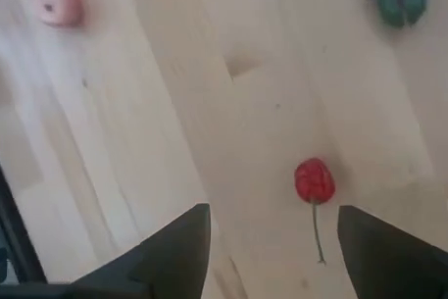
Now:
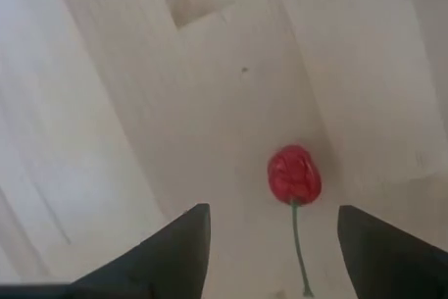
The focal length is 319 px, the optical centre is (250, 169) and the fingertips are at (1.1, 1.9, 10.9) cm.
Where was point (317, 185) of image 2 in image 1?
[332, 187]
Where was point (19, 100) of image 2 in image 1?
[119, 132]
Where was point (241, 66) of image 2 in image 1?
[275, 103]
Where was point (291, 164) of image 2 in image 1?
[312, 171]
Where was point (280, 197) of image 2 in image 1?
[303, 197]
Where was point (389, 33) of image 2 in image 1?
[380, 81]
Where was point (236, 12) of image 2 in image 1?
[273, 66]
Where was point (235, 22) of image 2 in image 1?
[272, 73]
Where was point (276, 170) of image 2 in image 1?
[300, 176]
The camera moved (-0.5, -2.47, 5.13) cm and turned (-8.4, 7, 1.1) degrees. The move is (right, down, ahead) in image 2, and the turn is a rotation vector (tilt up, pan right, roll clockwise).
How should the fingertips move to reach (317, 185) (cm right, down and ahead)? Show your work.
Same point in image 1: (332, 187)
Lens distortion: small
Without the rotation = (332, 187) rotated by (8.4, -7, -1.1) degrees = (292, 139)
Parallax in y = 139 - 185 = -46 px
Pixels from centre = 139 - 169 = -30 px
Depth = (focal length · move down - pixels from centre · move ahead) / parallax = (319 · (-2.47) - (-30) · 5.13) / (-46) = (-787.93 - (-153.9)) / (-46) = -634.03 / (-46) = 13.8 cm
Right of the camera = (x - centre x) · depth / focal length = (317 - 250) · 13.8 / 319 = 2.9 cm
Down from the camera = (y - centre y) · depth / focal length = (185 - 169) · 13.8 / 319 = 0.7 cm
Offset = (right, down, depth) - fingertips = (2.9, 0.7, 13.8) - (1.1, 1.9, 10.9) = (1.8, -1.2, 2.9) cm
Is that point where the fingertips would close? no
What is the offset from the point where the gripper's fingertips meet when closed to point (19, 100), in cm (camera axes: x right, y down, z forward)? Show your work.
Same point in image 1: (119, 132)
Lens distortion: too large to triangulate
Depth ≈ 16.8 cm
Right of the camera = (x - centre x) · depth / focal length = (19 - 250) · 16.8 / 319 = -12.2 cm
Down from the camera = (y - centre y) · depth / focal length = (100 - 169) · 16.8 / 319 = -3.6 cm
Offset = (right, down, depth) - fingertips = (-12.2, -3.6, 16.8) - (1.1, 1.9, 10.9) = (-13.3, -5.5, 5.9) cm
Is that point where the fingertips would close? no
